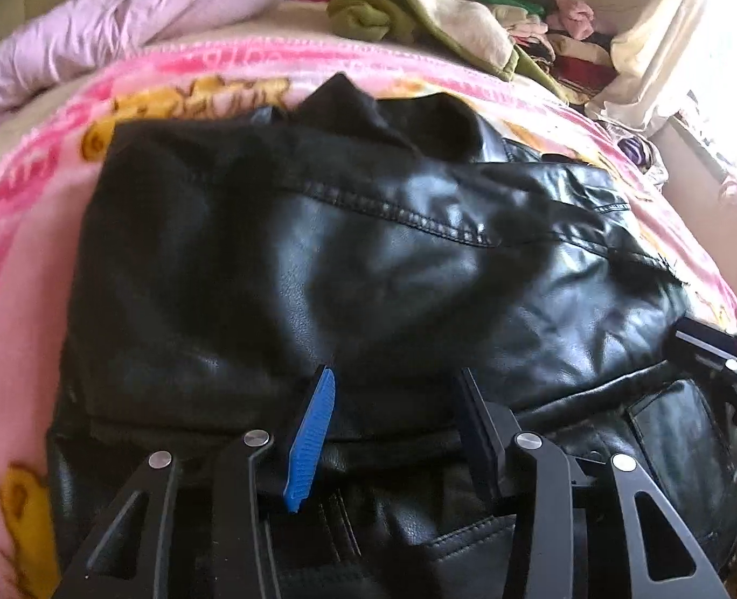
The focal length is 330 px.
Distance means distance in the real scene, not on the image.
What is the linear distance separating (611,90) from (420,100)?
5.967ft

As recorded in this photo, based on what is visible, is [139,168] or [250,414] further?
[139,168]

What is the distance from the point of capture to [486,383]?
0.121 meters

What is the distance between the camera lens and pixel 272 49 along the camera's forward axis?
0.364 meters

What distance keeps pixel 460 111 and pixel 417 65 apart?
0.273m

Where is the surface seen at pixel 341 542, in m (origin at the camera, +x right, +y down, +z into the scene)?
(-0.011, 0.084, 0.092)

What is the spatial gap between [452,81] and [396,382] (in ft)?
1.627

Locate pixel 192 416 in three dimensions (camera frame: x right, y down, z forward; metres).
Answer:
(-0.056, 0.036, 0.089)

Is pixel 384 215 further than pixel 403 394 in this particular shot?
Yes

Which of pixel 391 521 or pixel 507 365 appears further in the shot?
pixel 507 365

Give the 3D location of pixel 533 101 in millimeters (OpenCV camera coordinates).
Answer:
(335, -413, 538)

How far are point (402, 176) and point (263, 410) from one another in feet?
0.428

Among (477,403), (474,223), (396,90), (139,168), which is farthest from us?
(396,90)

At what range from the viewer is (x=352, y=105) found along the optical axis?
0.733 ft

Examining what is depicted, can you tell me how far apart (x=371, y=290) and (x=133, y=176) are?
4.78 inches

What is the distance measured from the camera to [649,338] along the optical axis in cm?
15.3

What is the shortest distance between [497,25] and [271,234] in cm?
98.2

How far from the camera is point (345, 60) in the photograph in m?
0.389

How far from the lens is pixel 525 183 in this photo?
21.5cm

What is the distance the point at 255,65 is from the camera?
319 mm

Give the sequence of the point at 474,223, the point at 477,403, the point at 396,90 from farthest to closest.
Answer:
the point at 396,90, the point at 474,223, the point at 477,403

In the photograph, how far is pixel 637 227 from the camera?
0.247 m

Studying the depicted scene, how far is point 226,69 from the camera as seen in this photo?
0.994 ft
